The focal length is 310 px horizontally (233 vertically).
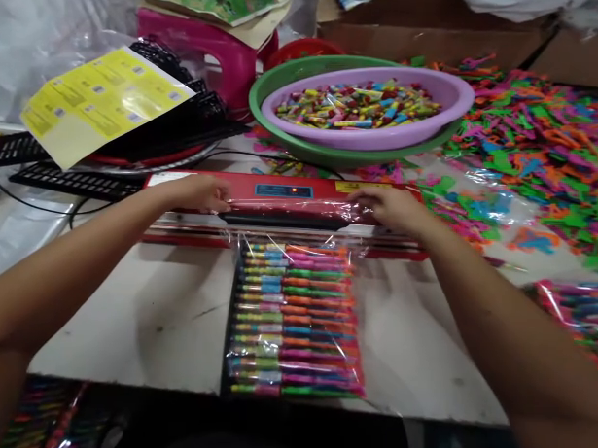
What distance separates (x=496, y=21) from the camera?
1.996 feet

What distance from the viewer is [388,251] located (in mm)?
487

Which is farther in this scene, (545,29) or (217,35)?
(545,29)

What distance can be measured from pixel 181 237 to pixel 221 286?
0.111 metres

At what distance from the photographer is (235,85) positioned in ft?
1.860

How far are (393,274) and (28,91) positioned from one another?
0.742 meters

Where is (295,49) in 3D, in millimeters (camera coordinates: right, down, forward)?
(-3, -524, 625)

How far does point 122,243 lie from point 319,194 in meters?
0.293

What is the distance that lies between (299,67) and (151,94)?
36.2 centimetres

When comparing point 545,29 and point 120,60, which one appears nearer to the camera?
point 120,60

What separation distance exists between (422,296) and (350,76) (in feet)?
1.757

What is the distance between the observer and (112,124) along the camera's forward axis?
0.407 m

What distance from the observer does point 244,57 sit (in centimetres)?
52.2

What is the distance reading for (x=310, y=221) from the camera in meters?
0.441

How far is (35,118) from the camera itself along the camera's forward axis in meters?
0.413

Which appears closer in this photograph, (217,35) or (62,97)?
(62,97)

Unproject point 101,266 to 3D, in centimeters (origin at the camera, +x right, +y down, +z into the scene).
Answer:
(-17.7, 5.0, 26.3)

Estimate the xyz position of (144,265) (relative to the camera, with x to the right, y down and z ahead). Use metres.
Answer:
(-0.234, 0.083, 0.455)

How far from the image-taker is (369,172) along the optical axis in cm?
61.9

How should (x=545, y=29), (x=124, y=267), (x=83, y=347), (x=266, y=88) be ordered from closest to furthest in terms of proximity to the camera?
(x=83, y=347) → (x=124, y=267) → (x=266, y=88) → (x=545, y=29)

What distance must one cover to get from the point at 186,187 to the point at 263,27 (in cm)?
43.3

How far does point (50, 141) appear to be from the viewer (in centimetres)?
40.6

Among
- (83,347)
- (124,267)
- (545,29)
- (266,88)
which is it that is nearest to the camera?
(83,347)
